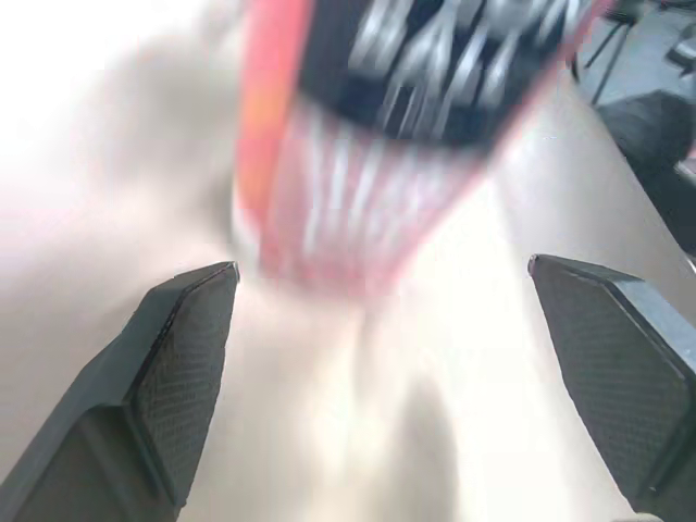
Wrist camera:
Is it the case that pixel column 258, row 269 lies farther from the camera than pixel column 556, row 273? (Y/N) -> Y.
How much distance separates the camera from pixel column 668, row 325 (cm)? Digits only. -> 6.4
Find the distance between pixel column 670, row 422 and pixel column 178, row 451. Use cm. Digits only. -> 7.4
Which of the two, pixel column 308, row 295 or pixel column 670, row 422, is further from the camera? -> pixel column 308, row 295
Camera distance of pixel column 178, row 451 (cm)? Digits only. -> 6.8
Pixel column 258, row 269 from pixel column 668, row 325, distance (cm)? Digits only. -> 10.2
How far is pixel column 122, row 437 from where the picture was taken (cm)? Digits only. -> 5.7
